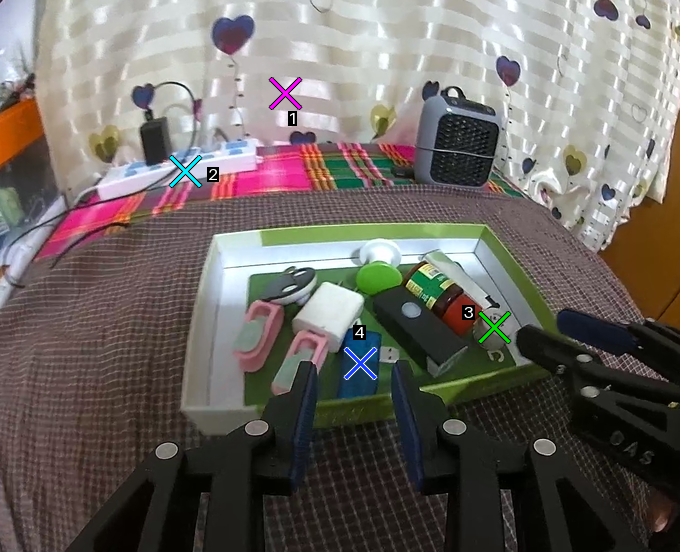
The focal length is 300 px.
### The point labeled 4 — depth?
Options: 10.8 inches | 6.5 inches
6.5 inches

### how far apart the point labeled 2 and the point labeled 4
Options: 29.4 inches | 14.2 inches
14.2 inches

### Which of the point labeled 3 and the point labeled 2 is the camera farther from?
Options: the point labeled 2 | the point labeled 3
the point labeled 2

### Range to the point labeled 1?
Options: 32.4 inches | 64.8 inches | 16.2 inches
16.2 inches

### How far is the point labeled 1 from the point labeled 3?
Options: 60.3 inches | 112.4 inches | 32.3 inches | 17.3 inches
17.3 inches

